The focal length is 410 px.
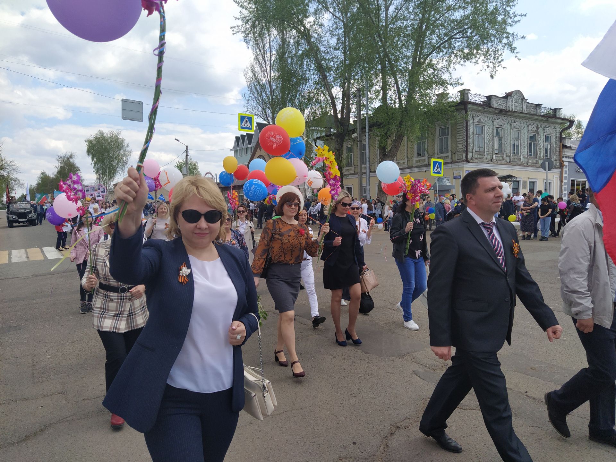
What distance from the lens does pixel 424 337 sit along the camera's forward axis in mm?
5500

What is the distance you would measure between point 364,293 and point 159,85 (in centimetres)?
519

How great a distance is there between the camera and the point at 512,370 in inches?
172

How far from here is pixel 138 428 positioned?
1.76m

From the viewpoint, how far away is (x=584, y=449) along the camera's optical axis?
2.96 m

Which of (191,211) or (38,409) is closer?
(191,211)

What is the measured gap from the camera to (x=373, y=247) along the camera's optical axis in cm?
1591

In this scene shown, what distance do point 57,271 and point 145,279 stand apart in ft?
39.9

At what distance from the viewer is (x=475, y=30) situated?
2325 cm

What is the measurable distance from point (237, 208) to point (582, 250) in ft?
21.0

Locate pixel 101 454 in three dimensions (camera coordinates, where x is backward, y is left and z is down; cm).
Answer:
(-305, 153, 165)

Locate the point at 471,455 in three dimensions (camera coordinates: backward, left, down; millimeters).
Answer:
(-2926, -1158, 1593)

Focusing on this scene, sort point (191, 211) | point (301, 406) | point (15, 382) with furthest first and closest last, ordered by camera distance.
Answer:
1. point (15, 382)
2. point (301, 406)
3. point (191, 211)

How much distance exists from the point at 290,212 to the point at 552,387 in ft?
10.4

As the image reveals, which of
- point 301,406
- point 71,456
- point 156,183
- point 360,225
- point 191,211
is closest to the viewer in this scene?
point 191,211

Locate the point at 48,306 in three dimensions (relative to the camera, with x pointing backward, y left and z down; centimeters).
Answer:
(-782, 491, 144)

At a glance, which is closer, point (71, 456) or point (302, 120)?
point (71, 456)

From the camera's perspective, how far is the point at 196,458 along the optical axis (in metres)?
1.82

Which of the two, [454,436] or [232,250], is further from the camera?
[454,436]

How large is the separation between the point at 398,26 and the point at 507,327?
80.3ft

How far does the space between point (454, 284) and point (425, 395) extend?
1651mm

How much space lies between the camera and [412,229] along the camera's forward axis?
19.6 feet

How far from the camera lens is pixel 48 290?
9414mm
